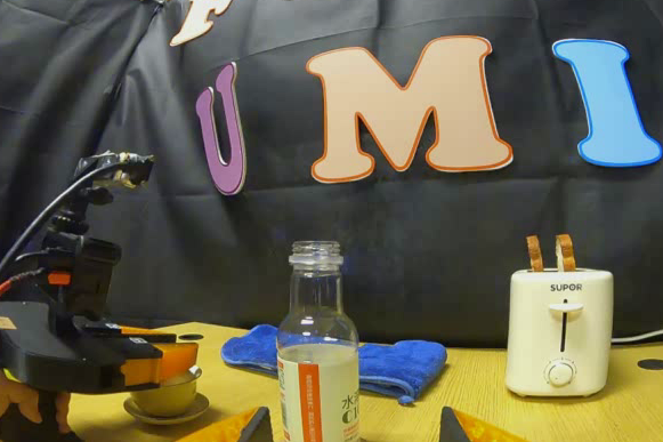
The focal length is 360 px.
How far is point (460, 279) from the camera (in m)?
0.616
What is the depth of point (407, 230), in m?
0.638
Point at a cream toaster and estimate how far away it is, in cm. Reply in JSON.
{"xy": [559, 330], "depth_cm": 37.2}
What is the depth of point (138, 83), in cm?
81.5
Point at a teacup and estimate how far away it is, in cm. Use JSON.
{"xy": [169, 396], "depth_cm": 28.5}
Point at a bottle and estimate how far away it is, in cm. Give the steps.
Position in the image: (317, 351)
Opposite edges: (277, 355), (357, 355)
Span in pixels = 357 - 277 = 80 px
Physical span ~ 5.7 cm
Depth = focal length * physical span / span in pixels = 360 * 5.7 / 80 = 25.6 cm
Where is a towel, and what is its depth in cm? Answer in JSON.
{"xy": [386, 364], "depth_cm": 44.5}
